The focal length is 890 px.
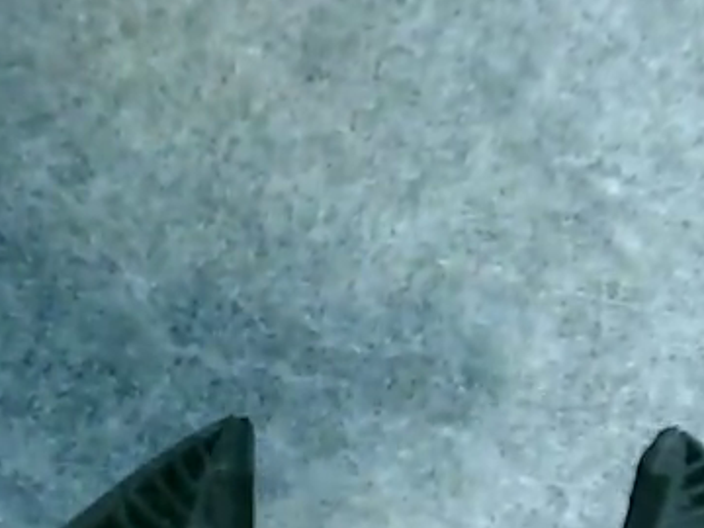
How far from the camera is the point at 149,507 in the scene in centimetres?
10.6

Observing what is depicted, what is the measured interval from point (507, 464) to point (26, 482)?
0.09 metres

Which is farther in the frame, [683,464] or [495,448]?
[495,448]

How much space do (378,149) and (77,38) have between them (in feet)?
0.20

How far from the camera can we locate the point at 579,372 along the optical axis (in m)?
0.17

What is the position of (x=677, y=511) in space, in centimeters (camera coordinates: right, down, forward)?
(3.7, 2.8, 10.5)

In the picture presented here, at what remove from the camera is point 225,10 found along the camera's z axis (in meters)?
0.17

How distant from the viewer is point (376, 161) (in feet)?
0.57

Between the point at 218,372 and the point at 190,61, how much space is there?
2.39 inches

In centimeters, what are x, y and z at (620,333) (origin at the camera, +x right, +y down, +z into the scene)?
(5.1, 1.3, 17.2)

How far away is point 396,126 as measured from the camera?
0.573ft

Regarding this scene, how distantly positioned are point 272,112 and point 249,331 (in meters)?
0.04

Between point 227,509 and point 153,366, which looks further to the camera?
point 153,366

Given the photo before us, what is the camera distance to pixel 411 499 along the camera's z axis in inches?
6.30

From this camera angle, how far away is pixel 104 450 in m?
0.15

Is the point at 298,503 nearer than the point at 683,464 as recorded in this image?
No

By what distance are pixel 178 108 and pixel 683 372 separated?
0.11m

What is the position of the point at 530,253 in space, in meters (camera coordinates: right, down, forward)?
(0.034, -0.002, 0.173)

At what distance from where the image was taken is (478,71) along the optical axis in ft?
0.59

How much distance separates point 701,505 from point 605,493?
62 mm

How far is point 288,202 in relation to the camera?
0.17m
